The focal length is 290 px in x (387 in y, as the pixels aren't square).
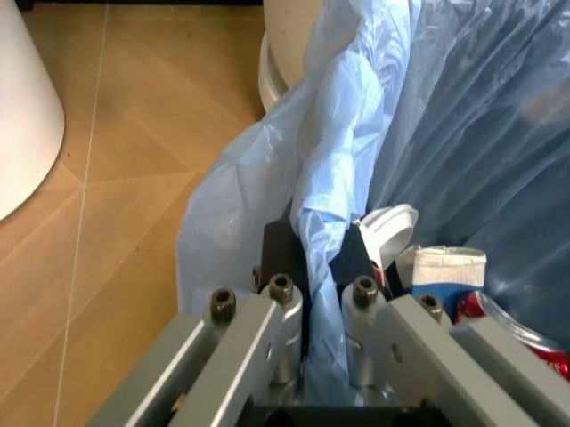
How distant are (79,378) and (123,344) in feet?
0.193

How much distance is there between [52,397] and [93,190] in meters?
0.253

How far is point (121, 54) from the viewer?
2.194ft

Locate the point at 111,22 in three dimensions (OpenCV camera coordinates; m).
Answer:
(-0.422, -0.354, 0.708)

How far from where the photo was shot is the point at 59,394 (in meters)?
0.386

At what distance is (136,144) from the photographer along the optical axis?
572 millimetres

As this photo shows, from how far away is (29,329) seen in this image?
16.21 inches

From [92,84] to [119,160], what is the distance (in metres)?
0.180

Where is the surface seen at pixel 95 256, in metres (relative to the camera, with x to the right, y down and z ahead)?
(-0.304, 0.050, 0.468)

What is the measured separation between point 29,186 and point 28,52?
159 mm

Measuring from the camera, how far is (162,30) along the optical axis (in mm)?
724

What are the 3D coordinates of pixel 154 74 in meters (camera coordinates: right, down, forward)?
(-0.295, -0.241, 0.659)

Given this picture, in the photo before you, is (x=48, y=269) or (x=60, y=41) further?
(x=60, y=41)

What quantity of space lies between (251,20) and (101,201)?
1.728 feet

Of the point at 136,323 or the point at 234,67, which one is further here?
the point at 234,67

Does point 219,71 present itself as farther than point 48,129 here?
Yes

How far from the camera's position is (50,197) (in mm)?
499

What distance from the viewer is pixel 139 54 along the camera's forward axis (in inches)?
26.68

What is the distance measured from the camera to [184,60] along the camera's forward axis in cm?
69.3

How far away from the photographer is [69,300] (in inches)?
17.14

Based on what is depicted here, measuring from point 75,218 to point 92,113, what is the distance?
7.46 inches
